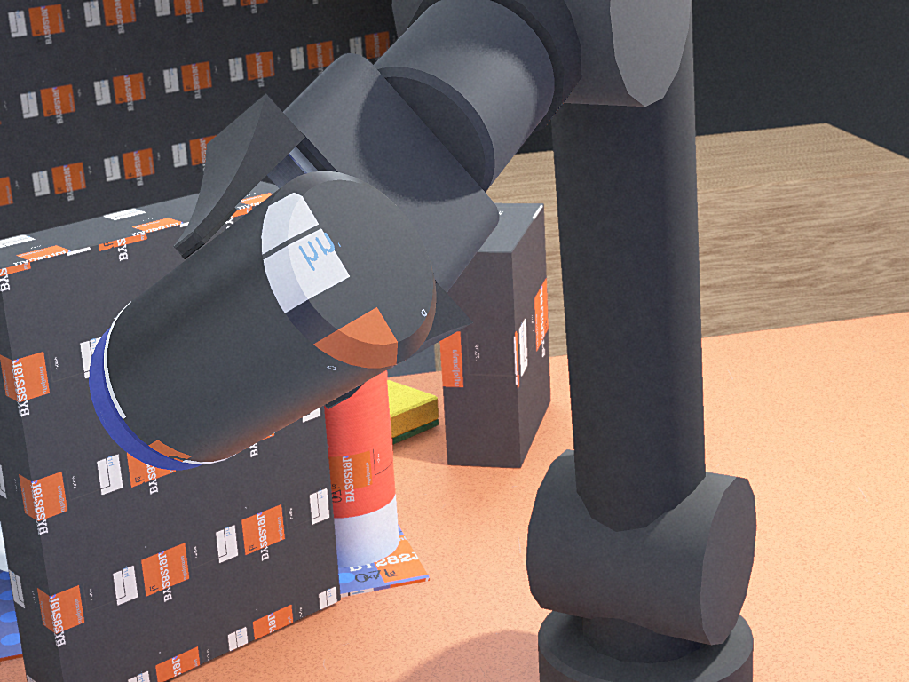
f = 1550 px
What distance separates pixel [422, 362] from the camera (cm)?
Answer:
approx. 407.6 centimetres
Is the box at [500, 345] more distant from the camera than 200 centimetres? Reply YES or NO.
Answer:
NO
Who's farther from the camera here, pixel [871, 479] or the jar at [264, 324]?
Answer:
pixel [871, 479]
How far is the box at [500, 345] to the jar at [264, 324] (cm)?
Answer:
approx. 75.9 centimetres
